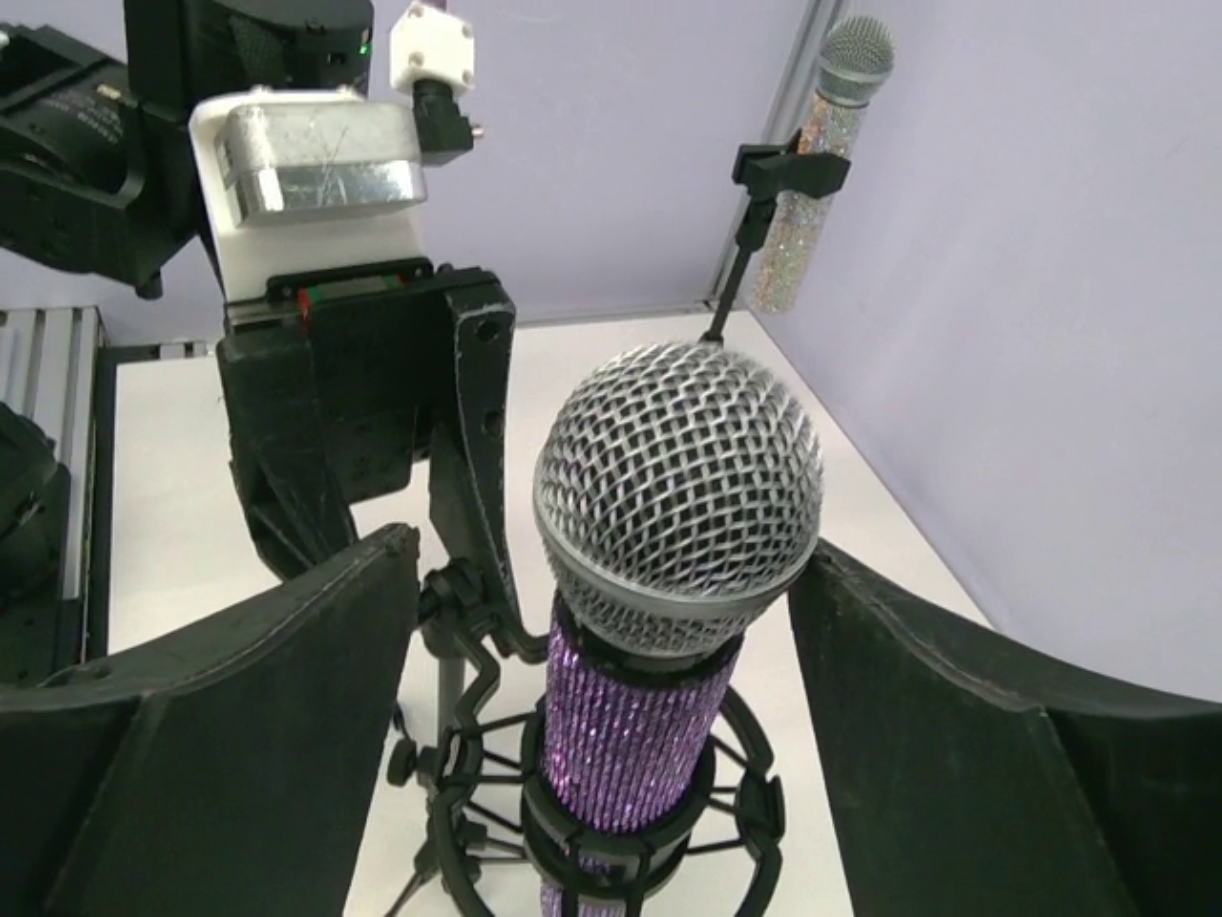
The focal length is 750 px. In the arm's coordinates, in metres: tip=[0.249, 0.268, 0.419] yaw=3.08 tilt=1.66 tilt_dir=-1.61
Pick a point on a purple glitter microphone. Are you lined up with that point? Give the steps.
Purple glitter microphone: pixel (680, 467)
Where the gripper would land if lowered vertically: (599, 547)
Gap right in the image: about 0.006 m
Gap up in the image: about -0.013 m (measured parallel to the ground, though from here the point appears above the landing spot)
Image right, in the arm's axes = (cos(yaw), sin(yaw)) = (cos(3.08), sin(3.08)) = (-0.998, 0.062)
Image up, in the arm's axes = (-sin(yaw), cos(yaw)) = (-0.062, -0.998)
Move = gap right * image right + gap up * image up = 0.006 * (-0.998, 0.062) + (-0.013) * (-0.062, -0.998) = (-0.005, 0.013) m
New position = tip + move = (0.249, 0.268) + (-0.005, 0.013) = (0.244, 0.281) m
Length of the move = sqrt((-0.005)^2 + 0.013^2) = 0.014 m
Lined up (within 0.02 m)? 0.014 < 0.02, so yes
